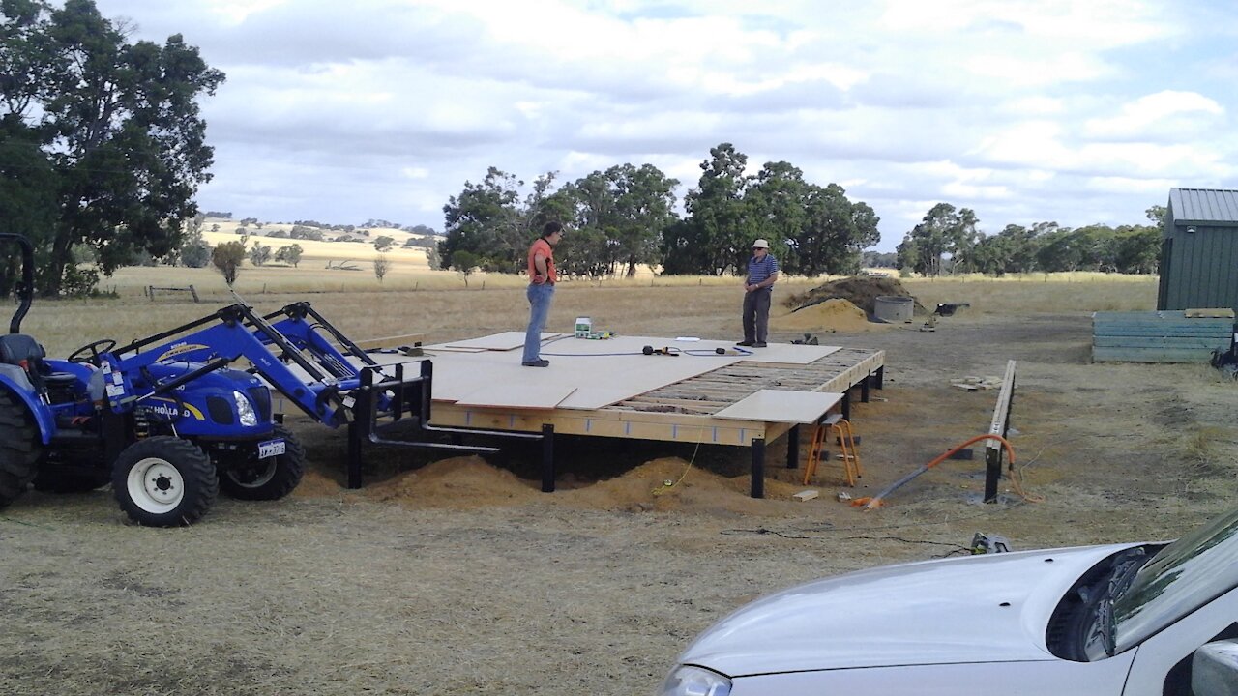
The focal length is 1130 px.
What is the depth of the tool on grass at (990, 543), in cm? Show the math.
Edge pixels: (969, 548), (1010, 546)
True size ≈ 17.6 cm
Size in pixels = √((1010 − 969)² + (548 − 546)²) = 41 px
Distance from the camera = focal length × true size / size in pixels = 1130 × 17.6 / 41 = 485.1 cm
